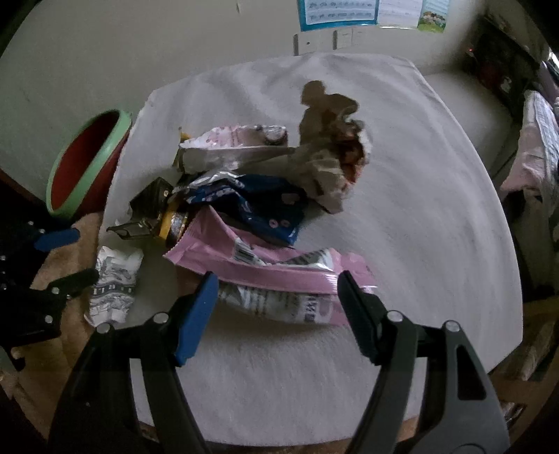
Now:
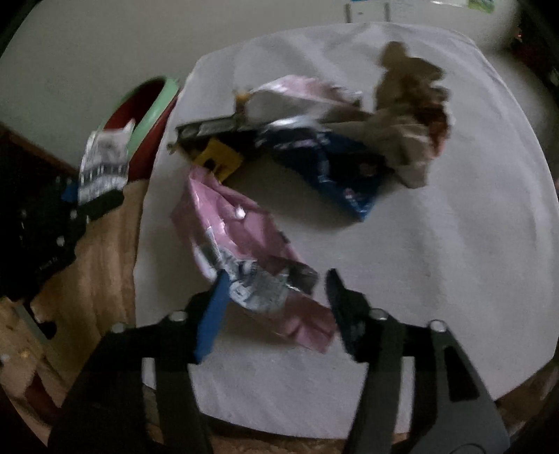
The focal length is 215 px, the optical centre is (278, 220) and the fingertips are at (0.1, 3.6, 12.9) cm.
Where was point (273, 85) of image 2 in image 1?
[200, 141]
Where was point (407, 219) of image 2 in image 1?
[334, 240]
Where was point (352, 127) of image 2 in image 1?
[277, 164]
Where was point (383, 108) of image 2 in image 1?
[305, 143]
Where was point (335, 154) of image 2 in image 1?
[257, 192]
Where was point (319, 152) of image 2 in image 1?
[239, 195]
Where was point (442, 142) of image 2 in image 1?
[359, 169]
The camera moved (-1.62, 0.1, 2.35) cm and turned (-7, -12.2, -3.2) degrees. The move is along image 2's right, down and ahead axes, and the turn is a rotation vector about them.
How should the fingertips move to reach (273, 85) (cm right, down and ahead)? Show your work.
Match in image 1: (200, 141)
Lens distortion: too large to triangulate
Estimated depth ~ 12.2 cm
Right of the camera ~ -0.3 cm
Down from the camera ~ -8.9 cm
Offset = (right, down, depth) - fingertips = (-0.3, -8.9, 12.2) - (0.1, 3.6, 12.9) = (-0.4, -12.5, -0.7) cm
Between the fingers? no
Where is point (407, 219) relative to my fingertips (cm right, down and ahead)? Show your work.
Match in image 1: (334, 240)
Lens distortion: too large to triangulate
Estimated depth ~ 14.3 cm
Right of the camera ~ 9.9 cm
Down from the camera ~ -0.1 cm
Offset = (right, down, depth) - fingertips = (9.9, -0.1, 14.3) - (0.1, 3.6, 12.9) = (9.8, -3.7, 1.4) cm
Between the fingers? no
